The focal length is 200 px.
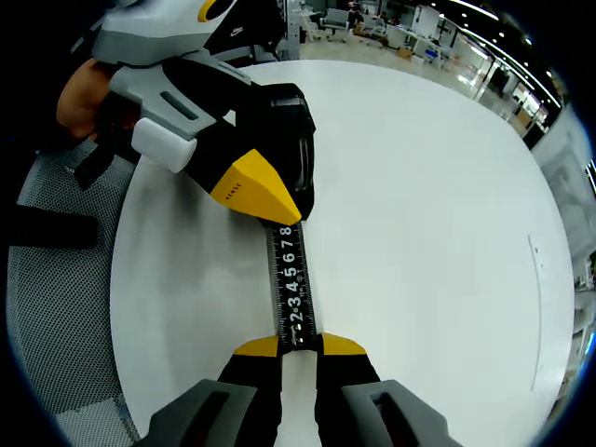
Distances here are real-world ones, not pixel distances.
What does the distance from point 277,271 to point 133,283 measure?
0.484ft

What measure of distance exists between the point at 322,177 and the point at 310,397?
18.2 cm

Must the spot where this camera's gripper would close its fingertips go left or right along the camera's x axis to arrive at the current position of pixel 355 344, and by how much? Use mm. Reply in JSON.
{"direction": "right", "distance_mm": 24}

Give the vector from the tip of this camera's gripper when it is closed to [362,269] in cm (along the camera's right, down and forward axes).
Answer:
(4.3, -3.7, 1.8)

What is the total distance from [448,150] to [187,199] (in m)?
0.327

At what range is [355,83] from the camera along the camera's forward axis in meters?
0.242

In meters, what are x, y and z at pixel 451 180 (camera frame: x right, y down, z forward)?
(0.181, -0.069, 0.179)

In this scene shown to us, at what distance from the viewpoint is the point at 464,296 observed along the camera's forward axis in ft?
0.441

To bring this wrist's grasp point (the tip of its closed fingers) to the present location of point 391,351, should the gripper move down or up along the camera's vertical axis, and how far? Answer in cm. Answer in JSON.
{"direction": "down", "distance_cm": 2.6}

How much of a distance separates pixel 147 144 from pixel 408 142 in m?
0.252

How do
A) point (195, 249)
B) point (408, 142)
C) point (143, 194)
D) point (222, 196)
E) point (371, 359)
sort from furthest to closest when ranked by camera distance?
point (408, 142), point (143, 194), point (195, 249), point (371, 359), point (222, 196)

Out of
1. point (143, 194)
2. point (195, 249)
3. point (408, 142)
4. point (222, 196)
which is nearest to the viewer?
point (222, 196)

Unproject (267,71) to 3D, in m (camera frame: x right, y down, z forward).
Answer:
(-0.064, -0.324, 0.280)

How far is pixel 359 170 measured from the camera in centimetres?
17.5

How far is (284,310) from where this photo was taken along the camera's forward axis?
0.370 ft

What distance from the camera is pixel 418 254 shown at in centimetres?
14.8

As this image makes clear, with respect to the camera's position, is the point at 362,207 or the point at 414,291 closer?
the point at 414,291

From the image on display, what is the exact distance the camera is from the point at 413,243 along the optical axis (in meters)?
0.151

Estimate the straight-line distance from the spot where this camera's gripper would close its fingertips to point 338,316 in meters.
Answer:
0.025

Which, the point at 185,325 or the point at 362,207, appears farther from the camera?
the point at 362,207

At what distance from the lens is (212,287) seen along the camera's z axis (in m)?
0.138

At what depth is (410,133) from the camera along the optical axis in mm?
201

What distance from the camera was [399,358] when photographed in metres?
0.119

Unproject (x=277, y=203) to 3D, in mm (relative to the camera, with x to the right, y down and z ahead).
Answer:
(-13, -19, 108)

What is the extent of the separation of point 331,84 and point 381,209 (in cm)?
22.7

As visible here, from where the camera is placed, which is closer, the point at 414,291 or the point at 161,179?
the point at 414,291

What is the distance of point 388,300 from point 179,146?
168mm
